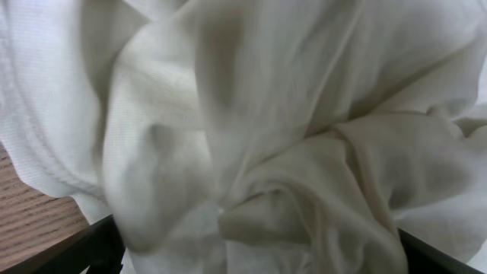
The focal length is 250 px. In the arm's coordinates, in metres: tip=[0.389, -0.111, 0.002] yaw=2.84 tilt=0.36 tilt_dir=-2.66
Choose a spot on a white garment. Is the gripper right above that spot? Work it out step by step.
White garment: pixel (261, 172)
Where the gripper would land: (241, 225)
Gap right in the picture: about 0.006 m
Gap up in the picture: about 0.023 m
Picture right, in the arm's axes = (cos(yaw), sin(yaw)) = (cos(2.84), sin(2.84)) = (-0.955, 0.297)
Picture up, in the arm's axes = (-sin(yaw), cos(yaw)) = (-0.297, -0.955)
Move = gap right * picture right + gap up * picture up = 0.006 * (-0.955, 0.297) + 0.023 * (-0.297, -0.955) = (-0.013, -0.020) m
Target = tip + move = (0.389, -0.111) + (-0.013, -0.020) = (0.376, -0.131) m
Distance to move = sqrt((-0.013)^2 + (-0.020)^2) = 0.024 m
Lined up (within 0.02 m)? 0.024 >= 0.02, so no
